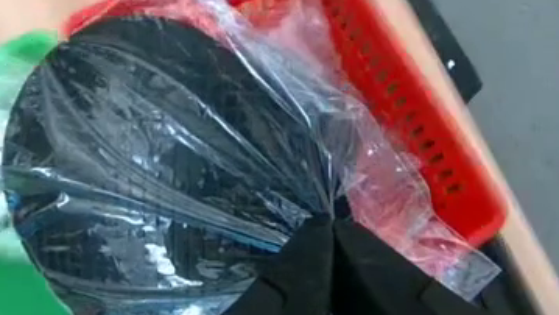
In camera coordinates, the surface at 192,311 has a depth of 0.12 m.
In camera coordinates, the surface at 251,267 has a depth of 0.12 m.
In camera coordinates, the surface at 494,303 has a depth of 0.23 m.
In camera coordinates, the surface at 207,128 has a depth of 0.13 m.
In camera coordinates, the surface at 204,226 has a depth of 0.12 m.
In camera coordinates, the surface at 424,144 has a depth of 0.22 m.
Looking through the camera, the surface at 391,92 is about 0.22 m away.
